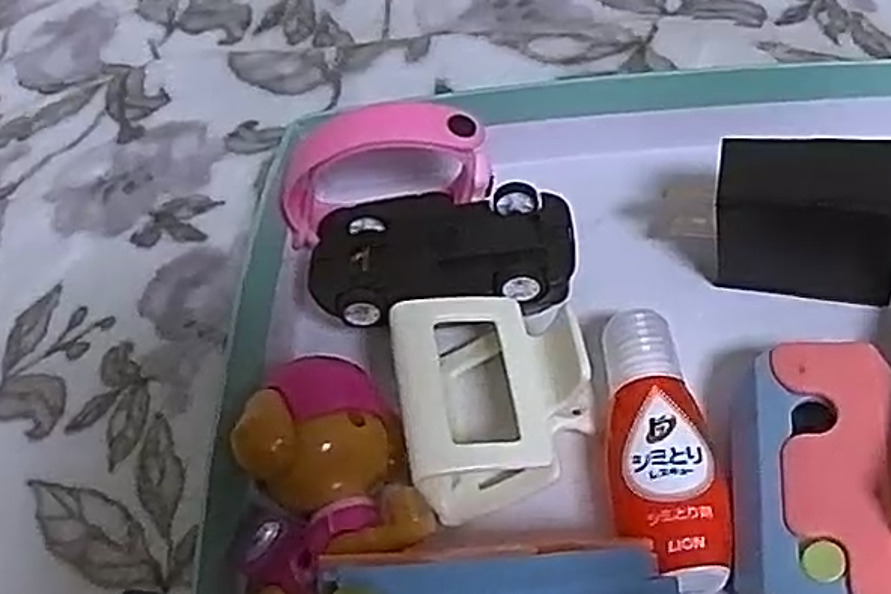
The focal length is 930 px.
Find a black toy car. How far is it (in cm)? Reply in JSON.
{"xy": [381, 254], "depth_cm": 25.5}
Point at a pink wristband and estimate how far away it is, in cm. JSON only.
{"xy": [389, 127], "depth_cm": 25.1}
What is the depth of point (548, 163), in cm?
30.2
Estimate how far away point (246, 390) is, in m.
0.239
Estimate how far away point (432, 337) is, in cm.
23.2
